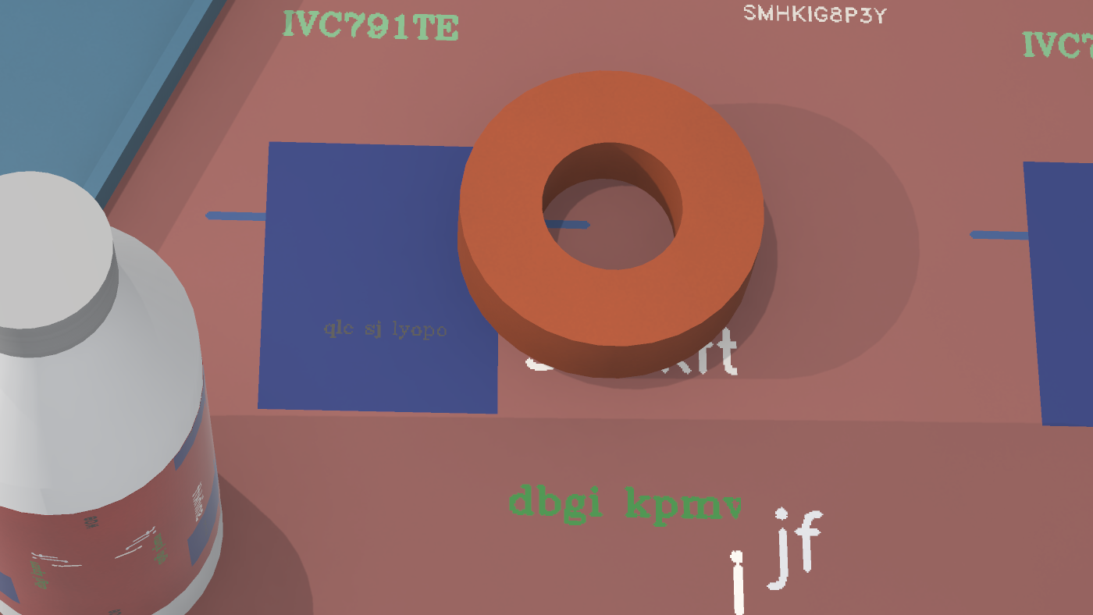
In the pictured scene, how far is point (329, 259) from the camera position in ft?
2.183

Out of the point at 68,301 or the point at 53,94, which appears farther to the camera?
the point at 53,94

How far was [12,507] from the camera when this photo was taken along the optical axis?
54.2 cm

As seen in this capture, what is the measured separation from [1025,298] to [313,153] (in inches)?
6.67

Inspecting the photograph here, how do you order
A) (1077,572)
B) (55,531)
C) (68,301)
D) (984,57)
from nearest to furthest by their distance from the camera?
(68,301) < (55,531) < (1077,572) < (984,57)

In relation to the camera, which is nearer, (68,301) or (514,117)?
(68,301)

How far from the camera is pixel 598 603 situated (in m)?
0.636

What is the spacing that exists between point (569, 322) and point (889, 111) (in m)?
0.103

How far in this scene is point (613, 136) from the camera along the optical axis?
0.661 metres

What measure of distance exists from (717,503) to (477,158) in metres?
0.095

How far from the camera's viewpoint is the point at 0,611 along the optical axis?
0.627 meters

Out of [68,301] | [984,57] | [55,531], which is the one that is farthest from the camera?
[984,57]

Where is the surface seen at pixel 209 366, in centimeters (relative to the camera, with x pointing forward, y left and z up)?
(65.3, 7.6, -1.3)

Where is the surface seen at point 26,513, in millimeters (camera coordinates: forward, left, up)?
(544, 98, -39)

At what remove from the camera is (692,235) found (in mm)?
652

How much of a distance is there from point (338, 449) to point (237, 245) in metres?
0.055

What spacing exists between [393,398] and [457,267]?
3.6 cm

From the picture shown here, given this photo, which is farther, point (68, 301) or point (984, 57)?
point (984, 57)

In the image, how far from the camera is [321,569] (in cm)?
63.6

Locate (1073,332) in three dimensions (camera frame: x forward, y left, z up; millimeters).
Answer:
(669, -122, -6)

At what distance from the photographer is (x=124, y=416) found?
52.6 cm

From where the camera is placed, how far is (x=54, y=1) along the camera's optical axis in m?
0.684
